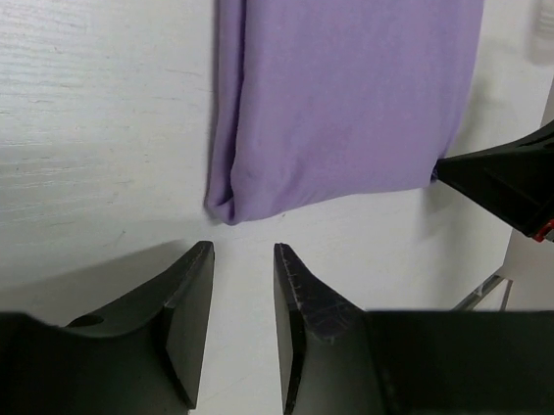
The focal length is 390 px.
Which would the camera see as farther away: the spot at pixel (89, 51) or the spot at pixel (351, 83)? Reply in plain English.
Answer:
Of the spot at pixel (89, 51) and the spot at pixel (351, 83), the one sitting further away is the spot at pixel (351, 83).
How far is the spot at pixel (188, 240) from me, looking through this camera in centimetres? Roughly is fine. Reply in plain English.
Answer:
The camera is separated from the spot at pixel (188, 240) by 16 cm.
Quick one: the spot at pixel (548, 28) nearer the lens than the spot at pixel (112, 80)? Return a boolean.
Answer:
false
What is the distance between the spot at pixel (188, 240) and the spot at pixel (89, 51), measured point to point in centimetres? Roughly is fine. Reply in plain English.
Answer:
Going straight from the spot at pixel (188, 240) to the spot at pixel (89, 51) covers 8 cm.
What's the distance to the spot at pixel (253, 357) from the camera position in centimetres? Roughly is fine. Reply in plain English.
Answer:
The range from the camera to the spot at pixel (253, 357) is 21 cm.
